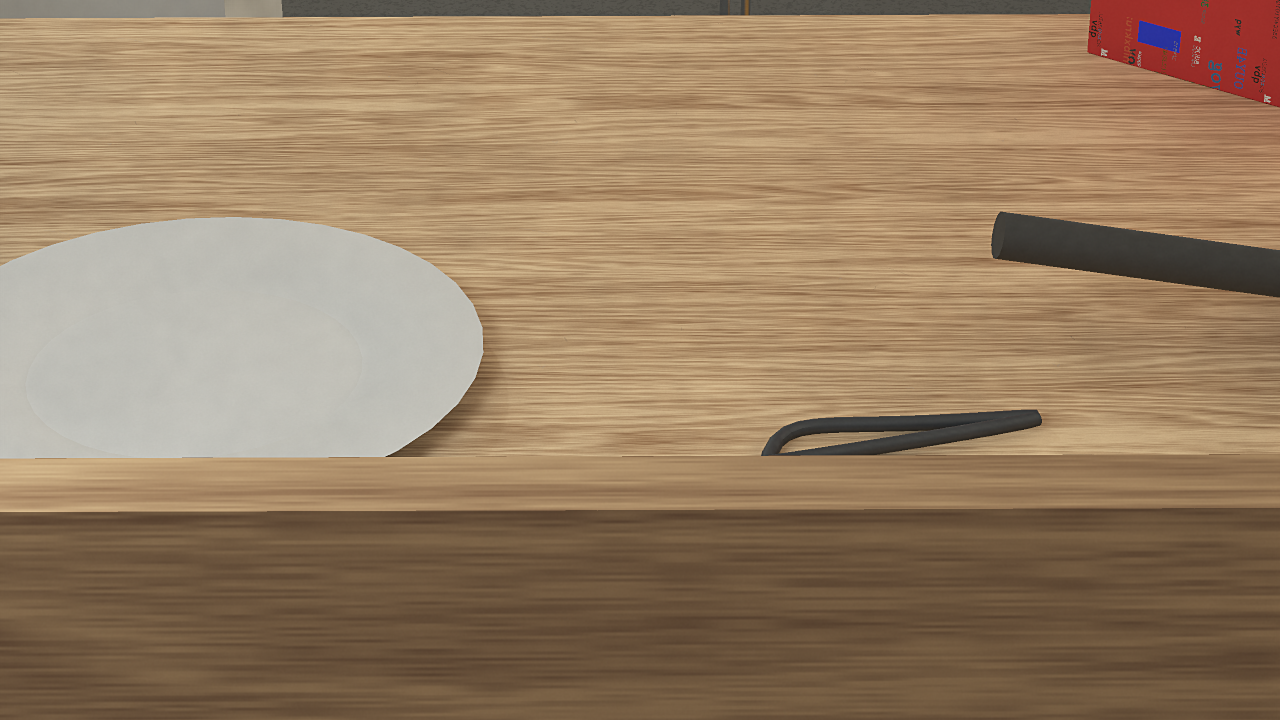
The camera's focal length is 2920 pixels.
I'd like the distance from the camera to the plate at column 228, row 343. 1.36 m
how far is it the plate at column 228, row 343 to the spot at column 685, row 210 0.26 m
From where this photo was taken, how far away is the spot at column 581, row 45? 1.66 m
Estimate how far the spot at column 581, row 45 lies from the spot at column 325, row 303 in the physical scene. 0.33 m
Identify the one closer to the camera: the spot at column 1048, row 164 or the spot at column 29, row 401. the spot at column 29, row 401
I want to know how far the spot at column 1021, row 81 is from the camera. 1.62 m
What's the depth to the spot at column 325, row 303? 1.39 m
